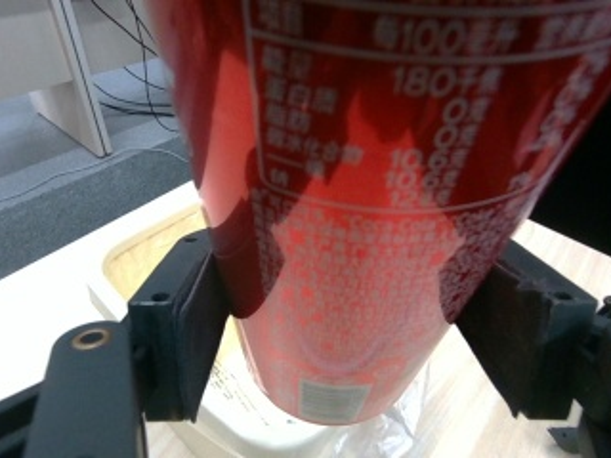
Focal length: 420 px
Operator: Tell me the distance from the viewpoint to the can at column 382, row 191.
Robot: It's about 4.8 centimetres away.
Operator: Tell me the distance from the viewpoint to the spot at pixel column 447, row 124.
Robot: It's about 4.2 centimetres away.
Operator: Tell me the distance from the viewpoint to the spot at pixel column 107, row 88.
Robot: It's about 210.5 centimetres away.
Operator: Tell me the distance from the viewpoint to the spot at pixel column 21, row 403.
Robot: It's about 6.2 centimetres away.
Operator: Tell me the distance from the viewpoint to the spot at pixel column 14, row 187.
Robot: It's about 148.9 centimetres away.
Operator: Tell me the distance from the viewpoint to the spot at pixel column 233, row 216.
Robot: It's about 6.1 centimetres away.
